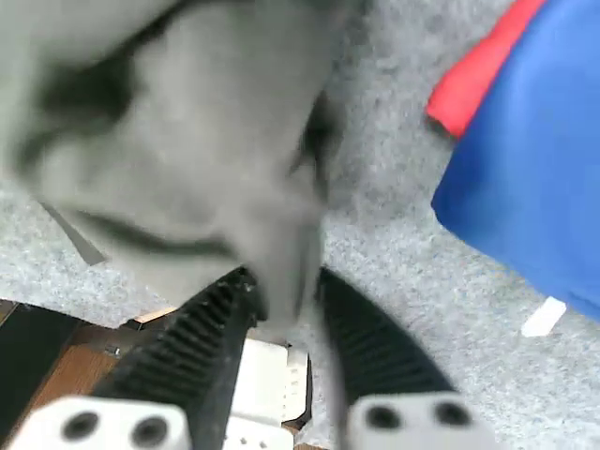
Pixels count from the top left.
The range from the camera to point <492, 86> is 13 centimetres.
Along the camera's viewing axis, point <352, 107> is 18 centimetres out.
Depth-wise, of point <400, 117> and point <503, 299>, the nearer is point <400, 117>.
